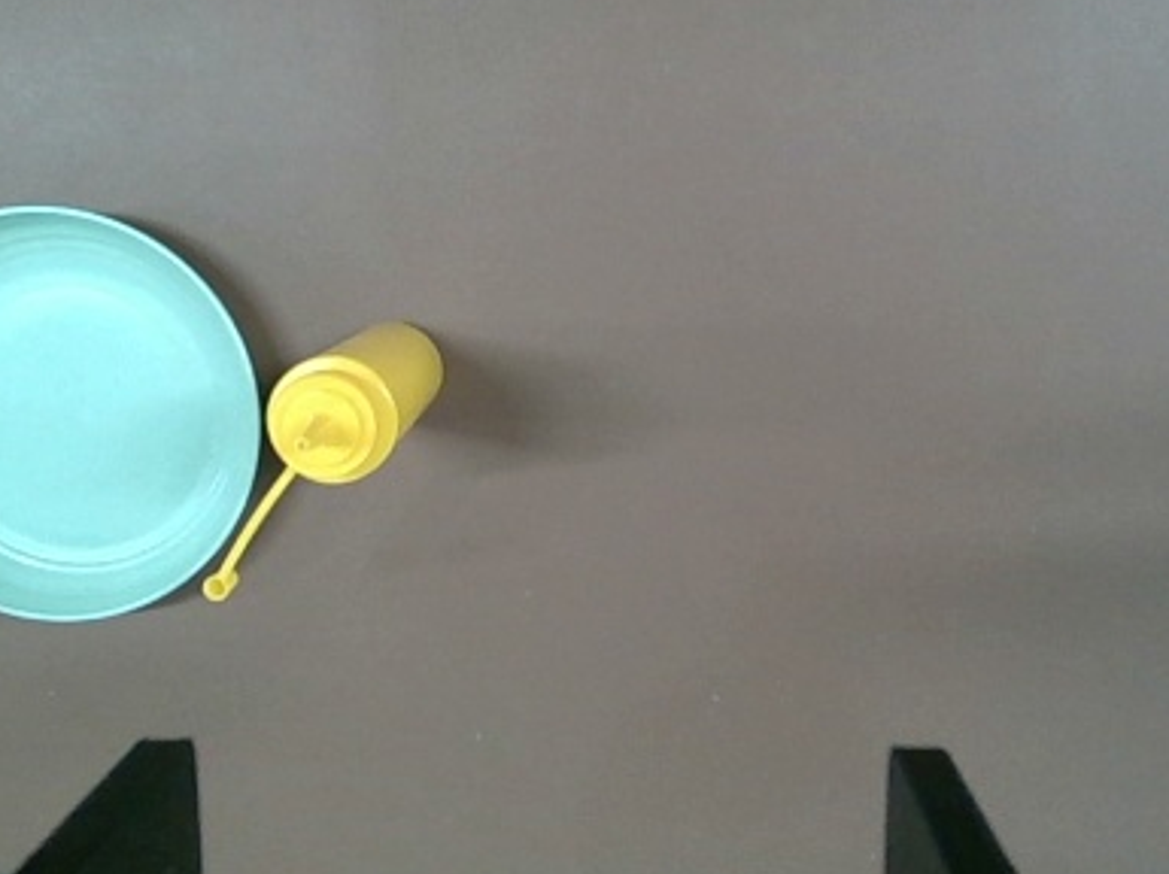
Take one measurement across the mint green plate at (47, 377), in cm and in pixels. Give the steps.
Physical span ≈ 19.6 cm
Opposite edges: (48, 207), (48, 617)
Span in the image = 617 - 207 = 410 px
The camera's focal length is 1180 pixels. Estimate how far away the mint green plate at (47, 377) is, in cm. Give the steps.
Depth = focal length · physical span / span in the image = 1180 · 19.6 / 410 = 56.4 cm
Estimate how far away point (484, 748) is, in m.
0.594
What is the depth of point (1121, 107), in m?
0.548
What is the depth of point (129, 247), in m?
0.545
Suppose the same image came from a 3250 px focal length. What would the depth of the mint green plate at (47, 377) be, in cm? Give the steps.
Depth = focal length · physical span / span in the image = 3250 · 19.6 / 410 = 155.4 cm
